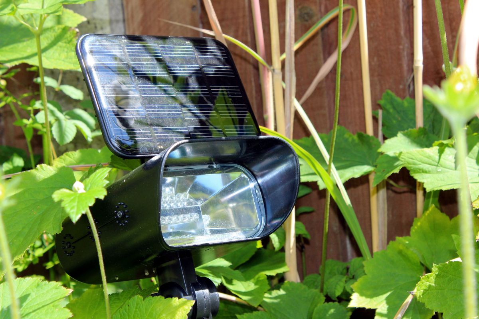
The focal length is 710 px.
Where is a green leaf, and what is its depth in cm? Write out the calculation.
Pixel: (36, 206)
Opposite edges: (12, 255), (55, 168)
Apparent size = sqrt((55 - 12)^2 + (255 - 168)^2) = 97 px
Real size ≈ 6.5 cm
Distance from the camera = focal length * real size / apparent size = 710 * 6.5 / 97 = 47.6 cm
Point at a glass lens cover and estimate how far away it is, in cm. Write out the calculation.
Pixel: (210, 205)
Opposite edges: (161, 208), (262, 202)
Apparent size = sqrt((262 - 161)^2 + (208 - 202)^2) = 101 px
Real size ≈ 6.8 cm
Distance from the camera = focal length * real size / apparent size = 710 * 6.8 / 101 = 47.8 cm
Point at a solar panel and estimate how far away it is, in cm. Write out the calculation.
Pixel: (163, 91)
Opposite edges: (84, 74), (250, 107)
Apparent size = sqrt((250 - 84)^2 + (107 - 74)^2) = 169 px
Real size ≈ 11.6 cm
Distance from the camera = focal length * real size / apparent size = 710 * 11.6 / 169 = 48.7 cm
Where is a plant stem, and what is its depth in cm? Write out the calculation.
Pixel: (43, 97)
Opposite edges: (40, 17), (49, 163)
Apparent size = sqrt((49 - 40)^2 + (163 - 17)^2) = 146 px
Real size ≈ 11.8 cm
Distance from the camera = focal length * real size / apparent size = 710 * 11.8 / 146 = 57.4 cm
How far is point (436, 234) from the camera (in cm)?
57.4
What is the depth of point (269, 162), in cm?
47.8
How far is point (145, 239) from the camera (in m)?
0.421
